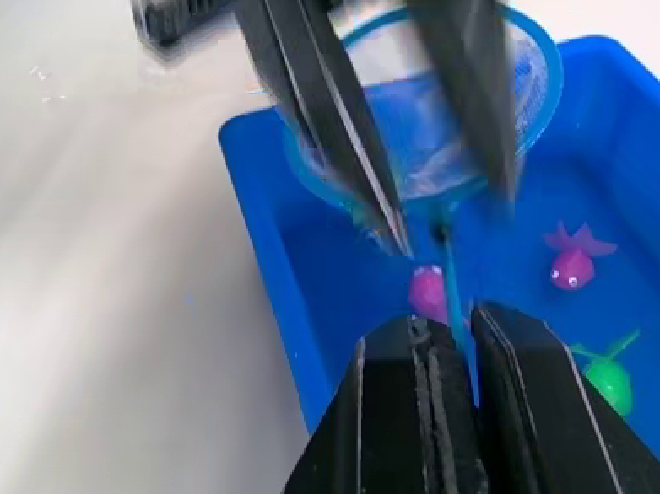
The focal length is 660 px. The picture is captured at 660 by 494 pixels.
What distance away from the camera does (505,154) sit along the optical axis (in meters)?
0.108

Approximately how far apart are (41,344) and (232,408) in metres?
0.099

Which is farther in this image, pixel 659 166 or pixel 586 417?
pixel 659 166

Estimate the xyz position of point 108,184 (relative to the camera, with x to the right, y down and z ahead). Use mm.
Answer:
(-117, -33, 370)

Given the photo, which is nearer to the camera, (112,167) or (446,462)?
(446,462)

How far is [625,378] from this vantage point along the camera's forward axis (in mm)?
234

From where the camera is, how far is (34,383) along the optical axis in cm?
29.1

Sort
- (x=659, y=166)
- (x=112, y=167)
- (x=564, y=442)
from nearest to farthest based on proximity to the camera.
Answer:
(x=564, y=442) → (x=659, y=166) → (x=112, y=167)

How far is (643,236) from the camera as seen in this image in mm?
281

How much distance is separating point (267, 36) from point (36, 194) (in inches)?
11.08

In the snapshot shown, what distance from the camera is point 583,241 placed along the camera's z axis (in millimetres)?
282

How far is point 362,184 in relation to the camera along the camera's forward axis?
0.116 meters

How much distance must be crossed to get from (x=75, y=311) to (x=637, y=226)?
25.8 centimetres

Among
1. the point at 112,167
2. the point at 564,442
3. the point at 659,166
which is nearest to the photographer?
the point at 564,442

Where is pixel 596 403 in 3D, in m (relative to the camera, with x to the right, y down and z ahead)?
(0.028, 0.016, 0.065)

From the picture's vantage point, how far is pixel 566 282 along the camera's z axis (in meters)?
0.265

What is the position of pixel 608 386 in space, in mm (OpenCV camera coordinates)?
(99, 50, 224)

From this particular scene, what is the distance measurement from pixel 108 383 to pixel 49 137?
178mm

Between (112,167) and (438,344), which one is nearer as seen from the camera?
(438,344)

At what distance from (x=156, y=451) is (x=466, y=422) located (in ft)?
0.720

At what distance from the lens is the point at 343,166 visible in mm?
117

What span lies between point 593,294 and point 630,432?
218 mm

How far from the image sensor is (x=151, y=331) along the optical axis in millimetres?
302
